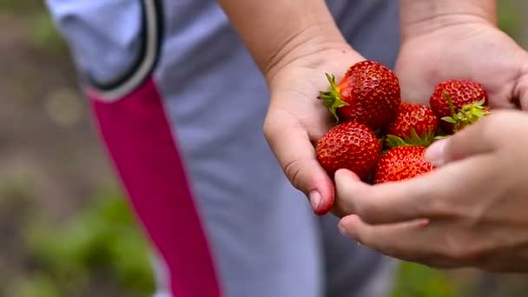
From the image, the width of the red strawberry @ (x=364, y=95) is estimated at 3.0 centimetres.
From the viewpoint of this photo, the red strawberry @ (x=364, y=95) is 61.8 centimetres away.
